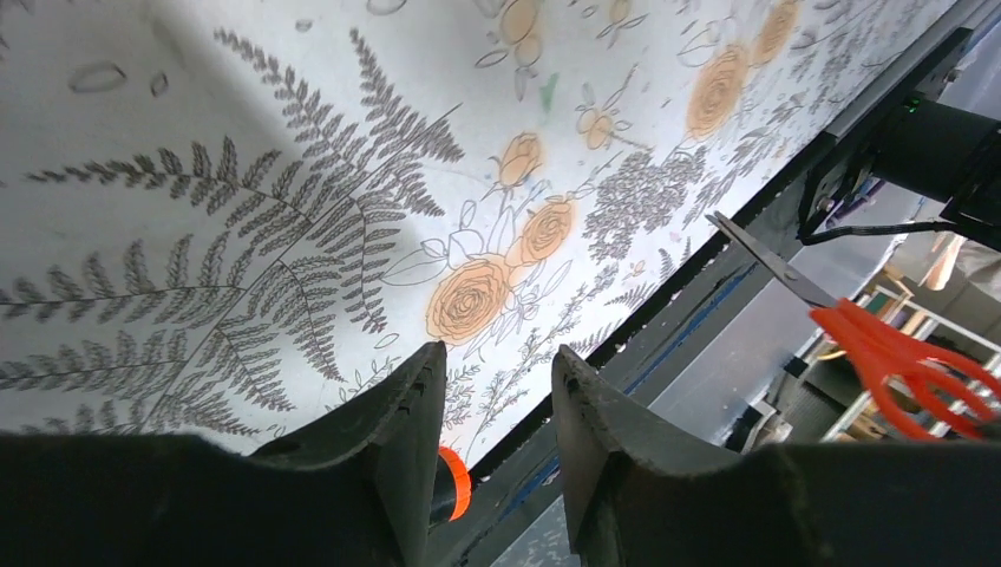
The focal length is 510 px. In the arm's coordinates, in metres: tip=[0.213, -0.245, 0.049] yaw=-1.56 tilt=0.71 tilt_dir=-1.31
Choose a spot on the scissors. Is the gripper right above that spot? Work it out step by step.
Scissors: pixel (888, 354)
Spot straight below the gripper: (419, 282)
Error right in the image ≈ 0.064 m
Error up in the image ≈ 0.018 m (measured in the arm's xy plane; from this camera angle, the point appears below the landing spot)
Image right, in the arm's axes = (cos(yaw), sin(yaw)) = (cos(-1.56), sin(-1.56)) = (0.011, -1.000)
Image up, in the arm's axes = (-sin(yaw), cos(yaw)) = (1.000, 0.011)
Move = error right × image right + error up × image up = 0.064 × (0.011, -1.000) + 0.018 × (1.000, 0.011) = (0.019, -0.064) m
Goal = tip + move = (0.213, -0.245) + (0.019, -0.064) = (0.232, -0.309) m
Distance to move = √(0.019² + (-0.064)²) = 0.067 m
Lined up (within 0.02 m)? 0.067 ≥ 0.02, so no
